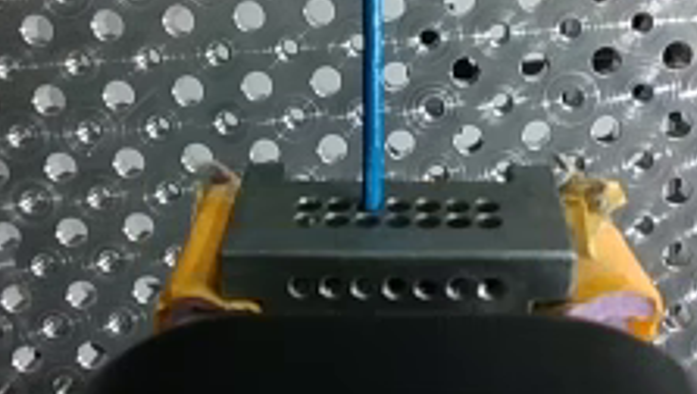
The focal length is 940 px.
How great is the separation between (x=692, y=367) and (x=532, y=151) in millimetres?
86

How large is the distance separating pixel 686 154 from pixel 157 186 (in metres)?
0.16

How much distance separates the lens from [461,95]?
272 millimetres

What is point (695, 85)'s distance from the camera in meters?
0.27

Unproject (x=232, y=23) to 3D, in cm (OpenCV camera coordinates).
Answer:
(-3.3, -5.0, 27.0)

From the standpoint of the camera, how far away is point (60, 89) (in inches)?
10.94

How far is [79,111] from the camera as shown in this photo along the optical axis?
27.9cm

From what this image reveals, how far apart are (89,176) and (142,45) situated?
0.04 meters

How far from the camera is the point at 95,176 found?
0.28m

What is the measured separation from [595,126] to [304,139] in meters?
0.09

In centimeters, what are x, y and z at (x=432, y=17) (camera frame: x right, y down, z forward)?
(2.4, -5.1, 26.6)

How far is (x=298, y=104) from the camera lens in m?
0.28

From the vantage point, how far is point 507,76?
27.0 centimetres

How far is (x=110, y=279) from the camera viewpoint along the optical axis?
295 mm
